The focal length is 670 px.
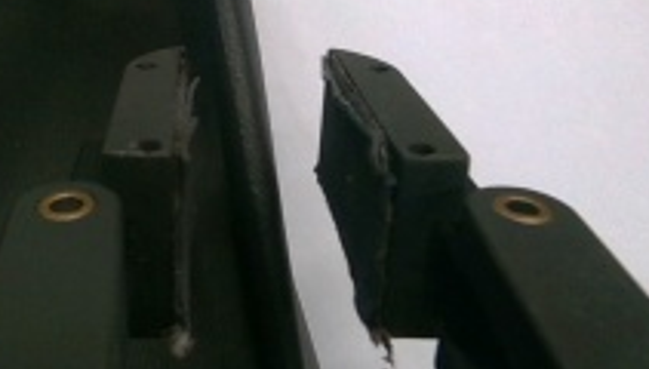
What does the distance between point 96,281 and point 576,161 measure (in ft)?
0.47

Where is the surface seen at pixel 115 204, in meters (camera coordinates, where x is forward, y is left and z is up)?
(0.074, 0.024, -0.002)

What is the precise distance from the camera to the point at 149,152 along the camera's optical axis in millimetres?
79

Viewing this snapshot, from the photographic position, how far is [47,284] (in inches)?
2.41

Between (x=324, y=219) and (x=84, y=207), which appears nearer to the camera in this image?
(x=84, y=207)

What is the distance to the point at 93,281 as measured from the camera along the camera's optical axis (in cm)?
6.2

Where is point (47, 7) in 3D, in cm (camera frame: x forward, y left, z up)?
(15.9, 7.1, 4.5)

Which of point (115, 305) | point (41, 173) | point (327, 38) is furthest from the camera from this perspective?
point (327, 38)

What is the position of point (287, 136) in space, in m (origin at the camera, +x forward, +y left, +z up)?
(0.165, 0.010, 0.012)

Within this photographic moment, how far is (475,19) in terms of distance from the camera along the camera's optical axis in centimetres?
19.3

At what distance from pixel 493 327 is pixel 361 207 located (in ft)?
0.09

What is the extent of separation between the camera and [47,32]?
0.514 ft

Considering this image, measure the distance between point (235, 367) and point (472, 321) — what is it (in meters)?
0.05

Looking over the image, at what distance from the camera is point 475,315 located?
0.252 ft

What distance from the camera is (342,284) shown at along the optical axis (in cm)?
15.2

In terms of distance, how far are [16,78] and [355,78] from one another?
93 mm

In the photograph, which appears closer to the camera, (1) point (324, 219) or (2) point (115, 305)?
(2) point (115, 305)

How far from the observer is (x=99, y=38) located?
159 mm

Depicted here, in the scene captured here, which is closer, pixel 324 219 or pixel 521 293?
pixel 521 293

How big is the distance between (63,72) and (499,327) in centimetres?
12.2

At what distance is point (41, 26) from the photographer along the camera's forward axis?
0.16 m

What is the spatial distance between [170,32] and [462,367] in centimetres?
11.5

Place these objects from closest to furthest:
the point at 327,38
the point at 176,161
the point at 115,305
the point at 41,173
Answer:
1. the point at 115,305
2. the point at 176,161
3. the point at 41,173
4. the point at 327,38
